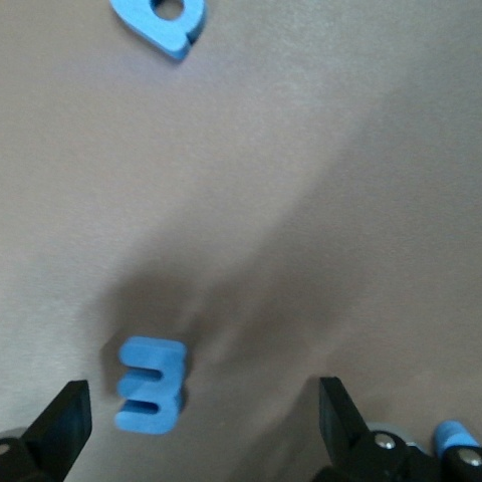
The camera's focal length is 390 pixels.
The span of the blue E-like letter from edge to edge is 2.5 cm.
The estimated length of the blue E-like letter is 3.8 cm.
